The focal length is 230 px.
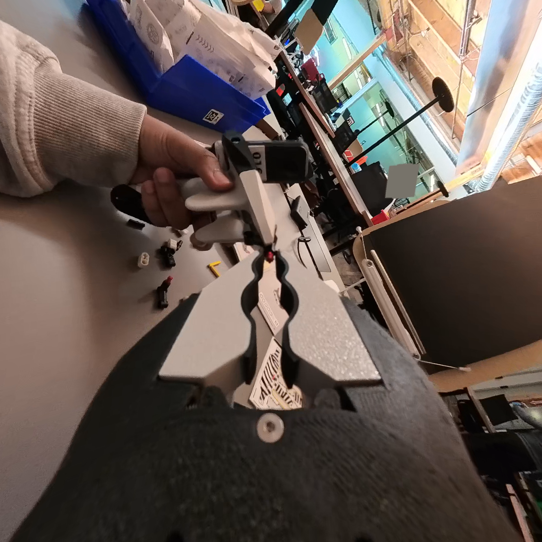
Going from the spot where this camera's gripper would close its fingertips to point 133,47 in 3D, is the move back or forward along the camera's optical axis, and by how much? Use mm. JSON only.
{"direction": "forward", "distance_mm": 174}

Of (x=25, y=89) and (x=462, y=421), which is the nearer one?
(x=25, y=89)

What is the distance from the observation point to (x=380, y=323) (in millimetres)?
2038

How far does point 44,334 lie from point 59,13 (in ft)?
1.41

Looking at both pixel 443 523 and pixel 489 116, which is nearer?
pixel 443 523

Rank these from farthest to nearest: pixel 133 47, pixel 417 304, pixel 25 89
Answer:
pixel 417 304 → pixel 133 47 → pixel 25 89

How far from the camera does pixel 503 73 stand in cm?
286.4

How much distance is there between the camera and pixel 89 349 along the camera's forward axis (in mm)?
177

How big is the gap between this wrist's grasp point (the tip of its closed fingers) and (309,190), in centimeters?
275.3

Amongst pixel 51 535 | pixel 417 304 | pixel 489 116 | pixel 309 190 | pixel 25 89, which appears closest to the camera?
pixel 51 535

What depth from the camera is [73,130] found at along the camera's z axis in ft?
0.56

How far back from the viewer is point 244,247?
0.37m

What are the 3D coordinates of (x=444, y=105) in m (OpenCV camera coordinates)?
(1.974, -1.890, 2.592)

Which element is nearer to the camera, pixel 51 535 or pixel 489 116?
pixel 51 535

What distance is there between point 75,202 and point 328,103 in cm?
351.9

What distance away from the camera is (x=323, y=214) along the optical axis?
3.59 m

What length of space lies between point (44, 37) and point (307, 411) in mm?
466

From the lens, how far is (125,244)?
236 mm

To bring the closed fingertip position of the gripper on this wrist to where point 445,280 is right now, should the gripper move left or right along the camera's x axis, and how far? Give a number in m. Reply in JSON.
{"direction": "right", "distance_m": 0.336}

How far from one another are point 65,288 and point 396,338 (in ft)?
1.63

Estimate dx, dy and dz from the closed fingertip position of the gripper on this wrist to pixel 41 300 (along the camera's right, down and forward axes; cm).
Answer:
(-16.9, 3.6, 1.5)

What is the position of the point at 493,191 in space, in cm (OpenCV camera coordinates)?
(47.5, -17.0, 48.5)

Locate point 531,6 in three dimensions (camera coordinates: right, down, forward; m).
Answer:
(2.557, -2.587, 2.228)

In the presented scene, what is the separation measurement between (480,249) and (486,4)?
5418mm

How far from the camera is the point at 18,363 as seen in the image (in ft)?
0.48

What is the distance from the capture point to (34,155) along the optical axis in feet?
0.54

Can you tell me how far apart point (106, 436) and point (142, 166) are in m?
0.22
